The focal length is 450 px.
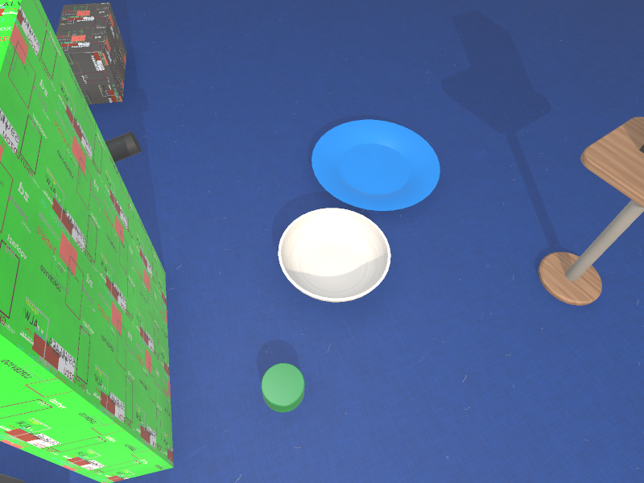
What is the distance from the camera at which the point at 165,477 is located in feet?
1.245

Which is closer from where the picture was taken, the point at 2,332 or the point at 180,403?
the point at 2,332

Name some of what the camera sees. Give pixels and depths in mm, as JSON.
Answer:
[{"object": "bowl", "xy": [334, 254], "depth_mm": 515}, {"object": "box", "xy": [93, 51], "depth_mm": 598}, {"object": "plate", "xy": [375, 165], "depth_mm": 603}, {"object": "cylinder", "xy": [282, 387], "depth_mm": 406}]

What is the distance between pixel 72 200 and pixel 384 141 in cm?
45.3

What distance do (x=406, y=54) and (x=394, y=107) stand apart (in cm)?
15.0

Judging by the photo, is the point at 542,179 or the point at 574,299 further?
the point at 542,179

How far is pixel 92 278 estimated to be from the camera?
265 mm

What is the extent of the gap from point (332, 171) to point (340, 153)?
0.040 m

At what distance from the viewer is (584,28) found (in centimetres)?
84.4

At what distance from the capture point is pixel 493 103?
0.699 meters

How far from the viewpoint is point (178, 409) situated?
0.412 metres

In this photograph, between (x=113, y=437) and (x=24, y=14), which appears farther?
(x=113, y=437)

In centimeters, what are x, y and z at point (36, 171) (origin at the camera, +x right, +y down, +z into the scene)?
(-13.7, -3.4, 21.5)

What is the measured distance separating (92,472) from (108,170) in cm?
22.7

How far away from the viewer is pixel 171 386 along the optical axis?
42.4 cm

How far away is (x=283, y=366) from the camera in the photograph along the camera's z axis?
0.417m

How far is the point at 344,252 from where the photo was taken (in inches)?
20.37

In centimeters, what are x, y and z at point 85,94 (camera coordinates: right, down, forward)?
(-34.0, -21.1, 64.4)
